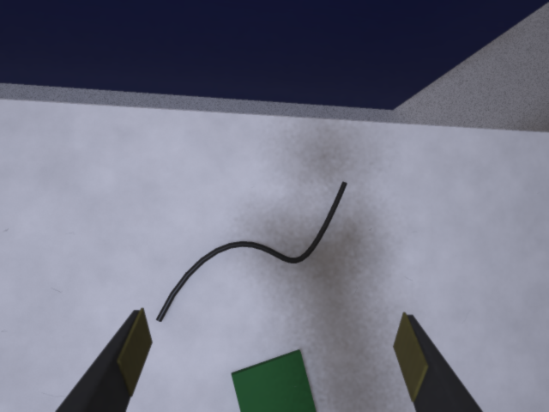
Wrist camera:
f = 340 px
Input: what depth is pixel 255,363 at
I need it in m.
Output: 0.375 m.
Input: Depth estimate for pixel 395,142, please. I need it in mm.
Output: 432 mm.
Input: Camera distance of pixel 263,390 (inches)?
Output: 14.4 in.
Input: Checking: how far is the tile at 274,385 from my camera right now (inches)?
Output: 14.5 in.
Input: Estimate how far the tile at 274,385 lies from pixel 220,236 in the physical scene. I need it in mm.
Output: 174 mm.
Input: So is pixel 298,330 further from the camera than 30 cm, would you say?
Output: Yep.
